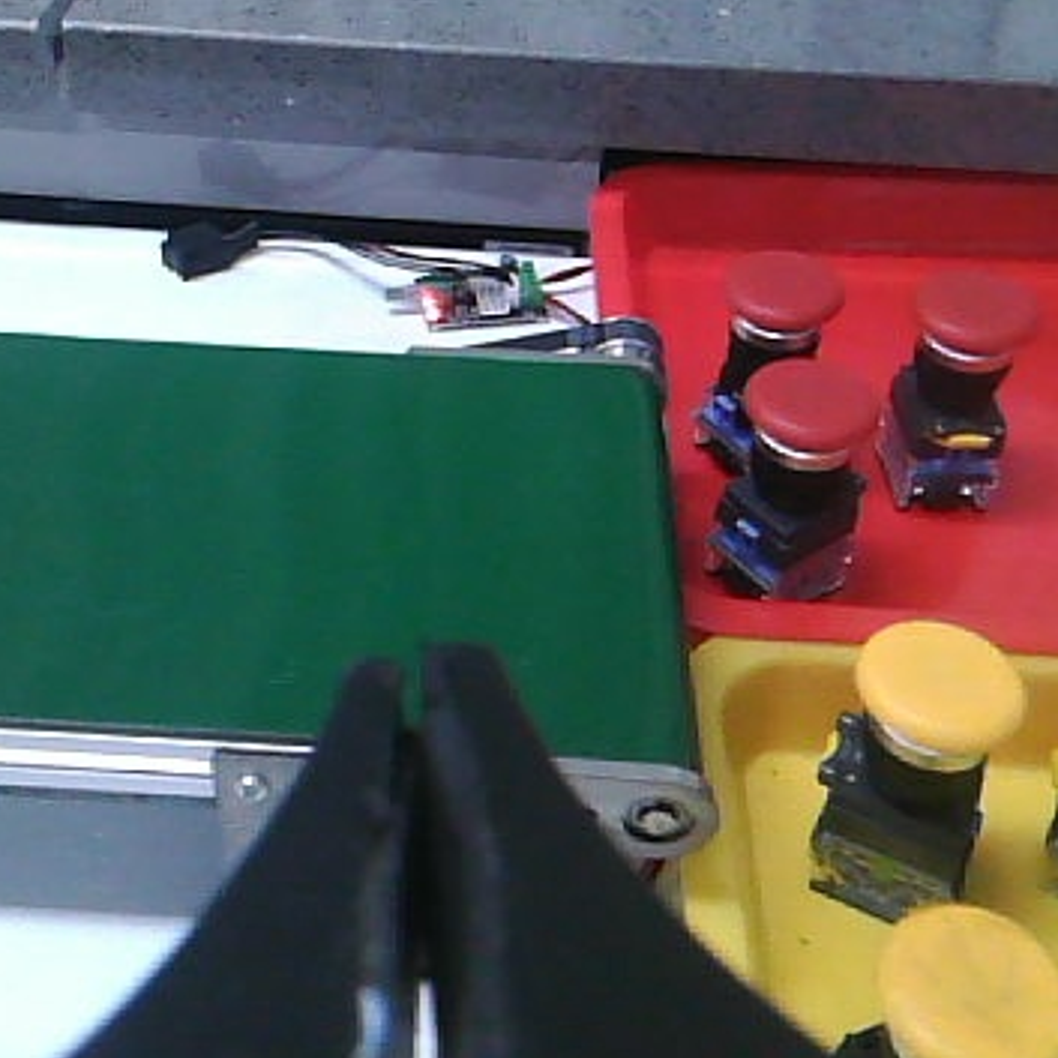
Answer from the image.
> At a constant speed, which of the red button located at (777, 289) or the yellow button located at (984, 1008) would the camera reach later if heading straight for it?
the red button
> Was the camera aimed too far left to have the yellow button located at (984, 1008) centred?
yes
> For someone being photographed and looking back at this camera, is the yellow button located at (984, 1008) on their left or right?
left
